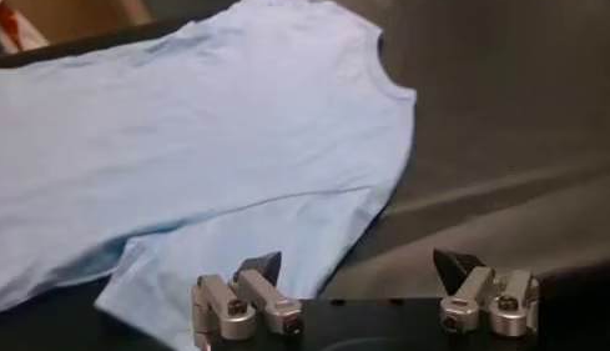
how far away is the spot at <517, 264> from the camera in this shot
Tell me briefly.
Answer: Close to 0.265 m.
What's the extra depth of the spot at <8, 194> beyond the spot at <591, 149>? Tell me briefly.
Answer: 0.052 m behind.
Distance of the spot at <235, 35> from the lens? Tell me briefly.
Answer: Estimated at 0.579 m.
Of the spot at <398, 55> and the spot at <561, 226>, which lies nearer to the camera? Tell me briefly.
Answer: Closer: the spot at <561, 226>
Depth of the spot at <430, 13> from the viewer? Answer in a sentence.
Answer: That's 0.565 m.
